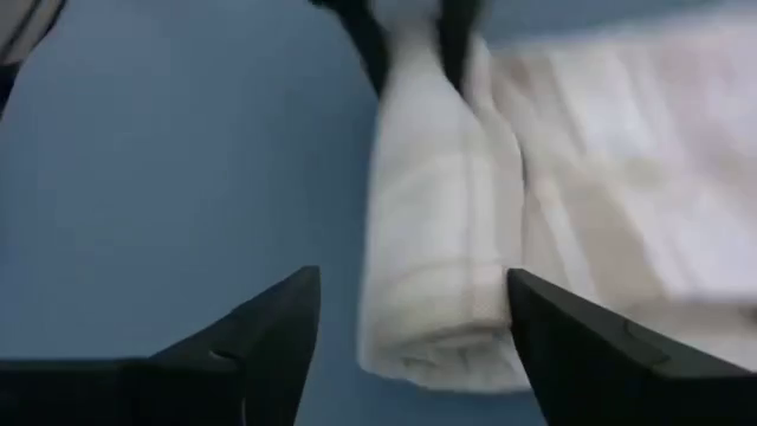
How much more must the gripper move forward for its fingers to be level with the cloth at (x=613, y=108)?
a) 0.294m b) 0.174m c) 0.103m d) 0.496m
c
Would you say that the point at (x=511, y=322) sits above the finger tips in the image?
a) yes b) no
b
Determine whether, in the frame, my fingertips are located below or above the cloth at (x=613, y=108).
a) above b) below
b
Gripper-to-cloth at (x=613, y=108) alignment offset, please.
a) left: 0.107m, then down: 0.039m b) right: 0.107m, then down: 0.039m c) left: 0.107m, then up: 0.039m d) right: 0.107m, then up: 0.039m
d
